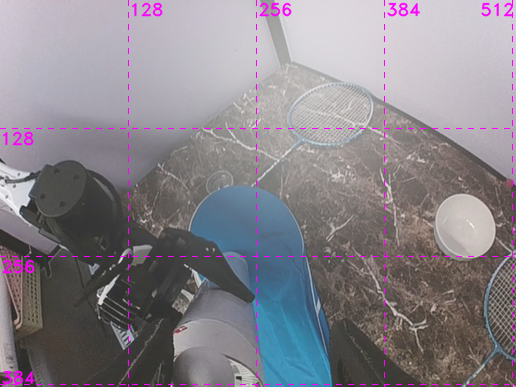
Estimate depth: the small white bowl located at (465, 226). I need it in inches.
I'd say 15 inches.
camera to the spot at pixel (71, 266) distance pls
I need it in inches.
26 inches.
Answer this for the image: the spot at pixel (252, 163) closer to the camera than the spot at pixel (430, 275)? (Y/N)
N
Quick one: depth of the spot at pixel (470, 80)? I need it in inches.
15 inches or so.
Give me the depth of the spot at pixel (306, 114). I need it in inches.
The depth is 26 inches.
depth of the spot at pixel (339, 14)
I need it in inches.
It's 22 inches away.
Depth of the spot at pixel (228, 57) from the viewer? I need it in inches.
Roughly 29 inches.
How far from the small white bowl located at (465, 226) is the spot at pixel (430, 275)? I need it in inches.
Just about 4 inches.
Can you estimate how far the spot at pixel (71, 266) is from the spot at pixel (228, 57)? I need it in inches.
Roughly 30 inches.
